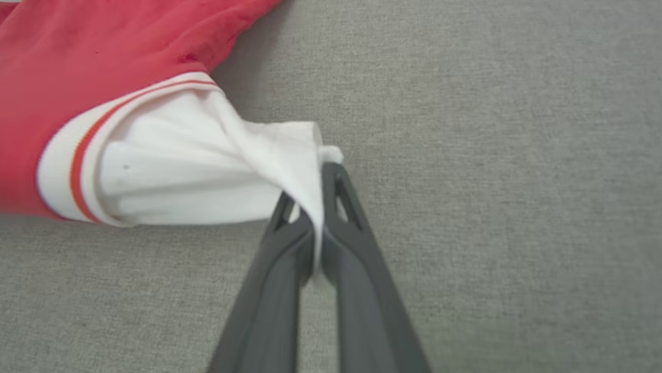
<question>How far is the spot at x=610, y=38 from where the picture was taken, in m? Format: JSON</question>
<answer>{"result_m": 0.215}</answer>
<question>Work out how far the spot at x=598, y=277 is from the spot at x=552, y=272. (Unit: m) Format: JSON</question>
<answer>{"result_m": 0.017}</answer>
<question>Q: distance between the spot at x=655, y=87 and the spot at x=3, y=365, in m? Format: JSON</question>
<answer>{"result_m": 0.354}</answer>
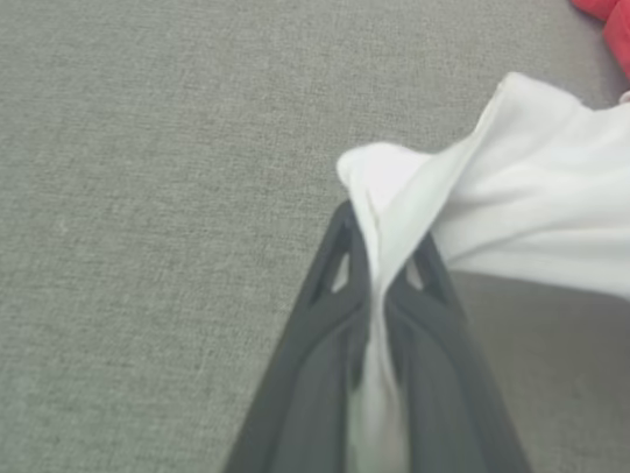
<question>How far is the spot at x=494, y=19 from where the picture was taken, in m? Format: JSON</question>
<answer>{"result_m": 0.309}</answer>
<question>Work out how far the spot at x=28, y=390 is from the spot at x=592, y=471. (Unit: m) Format: JSON</question>
<answer>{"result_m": 0.162}</answer>
<question>Q: distance between the spot at x=146, y=393 and the spot at x=177, y=204, in m? Format: JSON</question>
<answer>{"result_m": 0.069}</answer>
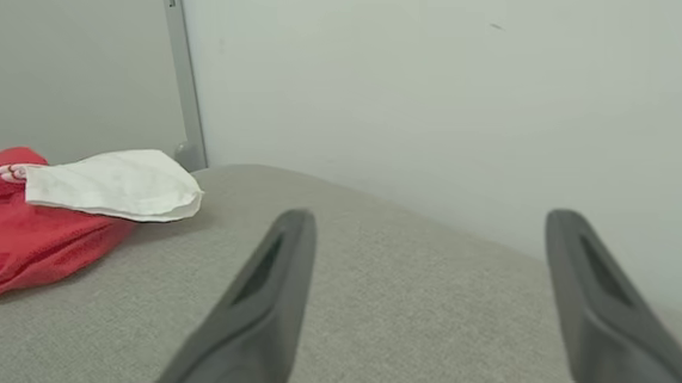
<question>How far is the spot at x=139, y=201 from where the picture was taken, in m? Format: JSON</question>
<answer>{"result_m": 0.524}</answer>
<question>Work out how far the spot at x=258, y=105 is from the spot at x=607, y=39. (Unit: m) Format: JSON</question>
<answer>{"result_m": 0.587}</answer>
<question>Q: distance between the spot at x=249, y=109 and the spot at x=600, y=205, in m? Format: JSON</question>
<answer>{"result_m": 0.608}</answer>
